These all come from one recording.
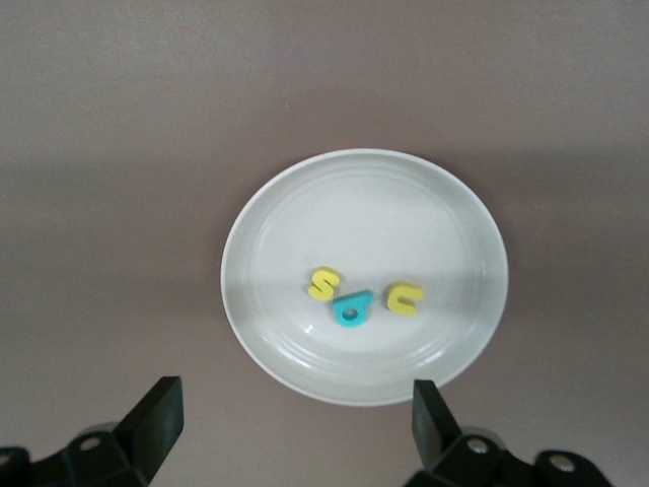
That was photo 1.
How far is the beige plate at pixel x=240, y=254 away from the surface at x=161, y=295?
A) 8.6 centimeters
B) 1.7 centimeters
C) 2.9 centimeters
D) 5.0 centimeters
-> A)
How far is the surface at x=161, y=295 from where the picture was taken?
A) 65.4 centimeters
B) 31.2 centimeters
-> B)
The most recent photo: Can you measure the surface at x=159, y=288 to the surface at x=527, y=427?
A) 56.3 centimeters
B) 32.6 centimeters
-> B)
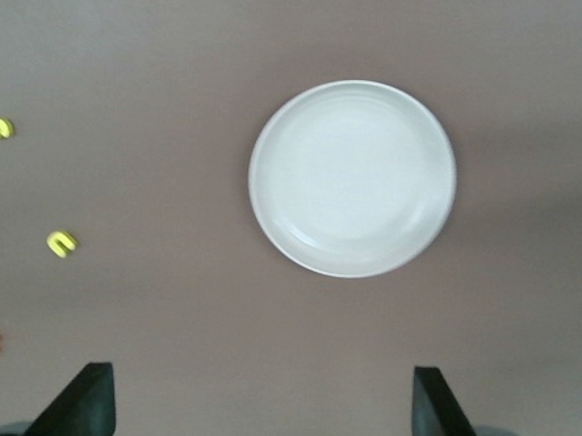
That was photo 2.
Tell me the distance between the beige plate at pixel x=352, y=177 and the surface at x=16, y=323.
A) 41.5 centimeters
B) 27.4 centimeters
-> A)
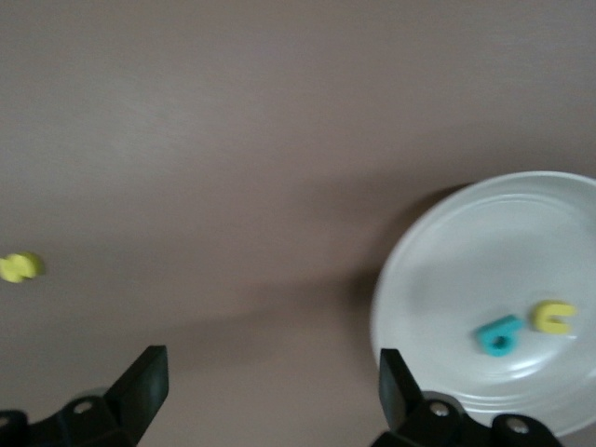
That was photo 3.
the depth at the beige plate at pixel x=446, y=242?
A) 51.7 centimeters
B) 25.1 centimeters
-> B)
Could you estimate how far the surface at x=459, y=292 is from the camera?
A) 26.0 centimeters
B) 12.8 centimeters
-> A)
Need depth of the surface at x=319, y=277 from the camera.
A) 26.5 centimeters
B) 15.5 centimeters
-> A)
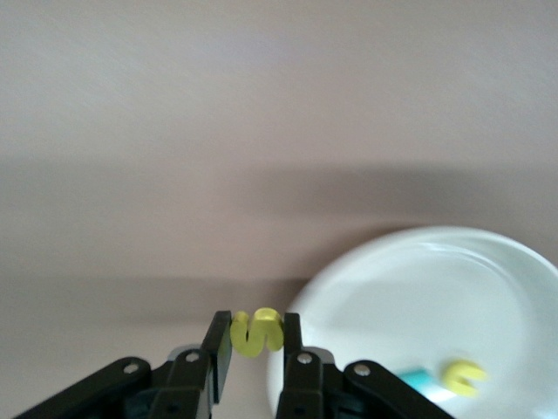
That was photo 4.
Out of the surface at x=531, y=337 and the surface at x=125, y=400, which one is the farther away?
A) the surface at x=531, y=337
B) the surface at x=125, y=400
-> A)
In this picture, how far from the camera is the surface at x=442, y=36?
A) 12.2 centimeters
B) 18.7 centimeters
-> B)
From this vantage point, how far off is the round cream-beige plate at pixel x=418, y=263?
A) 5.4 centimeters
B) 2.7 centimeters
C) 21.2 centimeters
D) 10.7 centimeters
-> C)
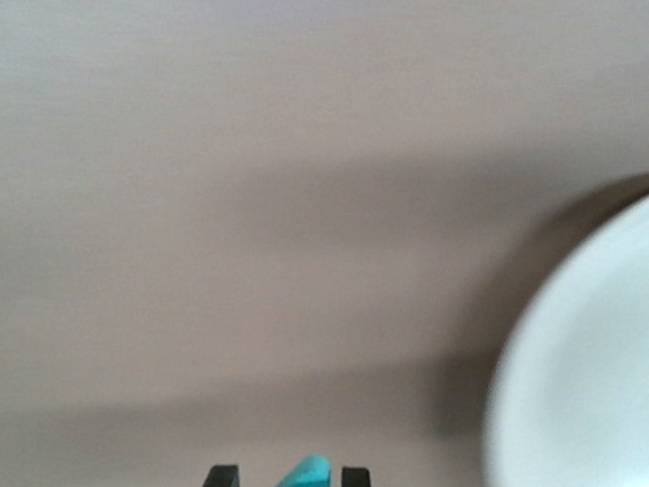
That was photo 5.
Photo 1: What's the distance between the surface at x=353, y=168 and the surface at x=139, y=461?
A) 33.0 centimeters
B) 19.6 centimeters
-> B)
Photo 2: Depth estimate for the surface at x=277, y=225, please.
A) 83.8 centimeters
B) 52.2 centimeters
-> B)
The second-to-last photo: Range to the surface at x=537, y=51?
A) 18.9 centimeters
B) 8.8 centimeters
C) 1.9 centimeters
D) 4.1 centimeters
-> A)
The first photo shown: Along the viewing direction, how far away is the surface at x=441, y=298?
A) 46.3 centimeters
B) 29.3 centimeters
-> B)
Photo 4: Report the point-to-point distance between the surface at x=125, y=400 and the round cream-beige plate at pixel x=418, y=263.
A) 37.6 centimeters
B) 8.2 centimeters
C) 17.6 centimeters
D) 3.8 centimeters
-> C)
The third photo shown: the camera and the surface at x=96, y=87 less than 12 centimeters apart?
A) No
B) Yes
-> A)
